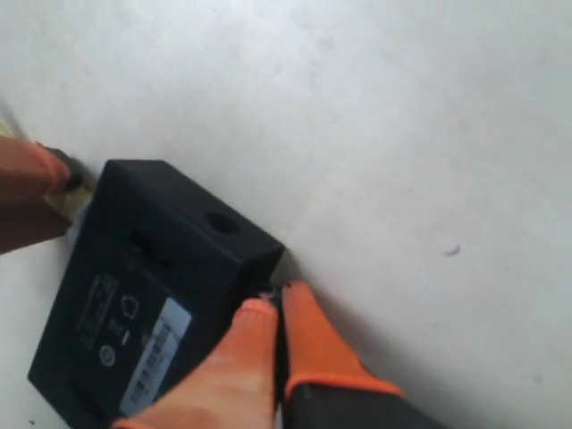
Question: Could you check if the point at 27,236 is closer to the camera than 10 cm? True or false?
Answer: false

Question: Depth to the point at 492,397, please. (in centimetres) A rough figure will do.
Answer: ~10 cm

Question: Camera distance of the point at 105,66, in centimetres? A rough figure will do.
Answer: ~15 cm

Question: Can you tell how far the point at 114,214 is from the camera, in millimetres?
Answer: ~119 mm

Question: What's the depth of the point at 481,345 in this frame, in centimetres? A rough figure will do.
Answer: ~10 cm

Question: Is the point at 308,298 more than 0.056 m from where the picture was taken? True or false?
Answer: true

